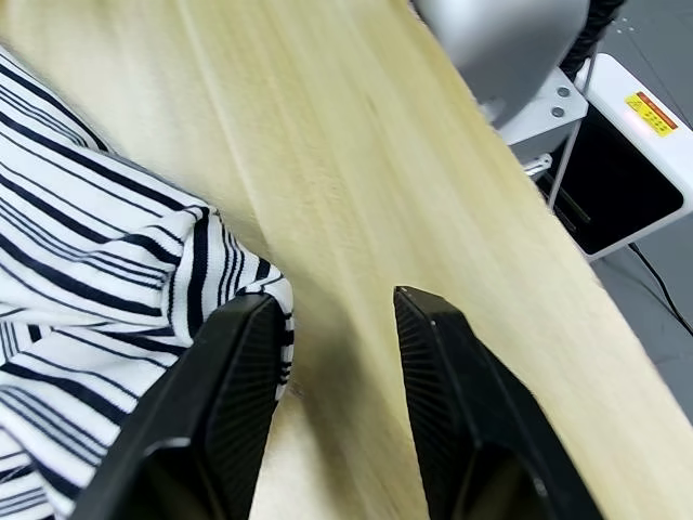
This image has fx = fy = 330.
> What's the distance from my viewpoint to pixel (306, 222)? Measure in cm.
12.7 cm
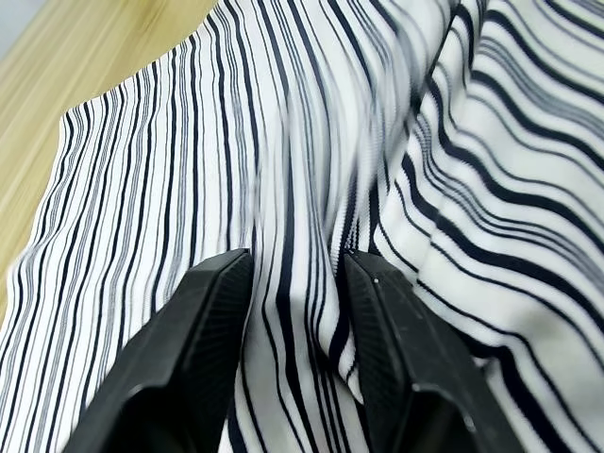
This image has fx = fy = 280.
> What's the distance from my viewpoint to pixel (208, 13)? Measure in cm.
20.2 cm
